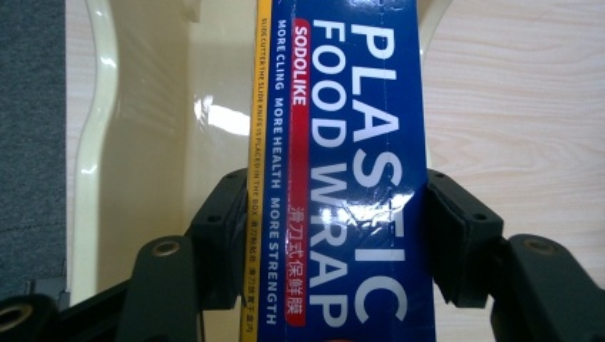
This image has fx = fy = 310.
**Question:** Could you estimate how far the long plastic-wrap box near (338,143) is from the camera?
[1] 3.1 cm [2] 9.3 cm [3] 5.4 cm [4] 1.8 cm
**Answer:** [2]

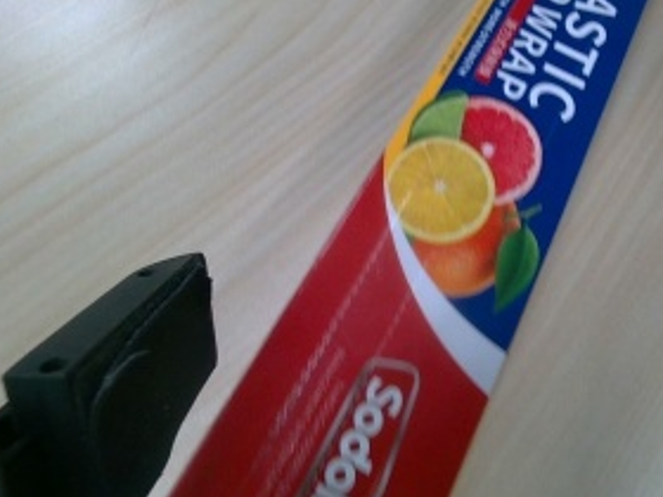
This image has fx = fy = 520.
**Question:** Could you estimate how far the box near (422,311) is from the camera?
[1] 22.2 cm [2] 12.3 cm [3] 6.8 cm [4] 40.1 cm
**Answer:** [2]

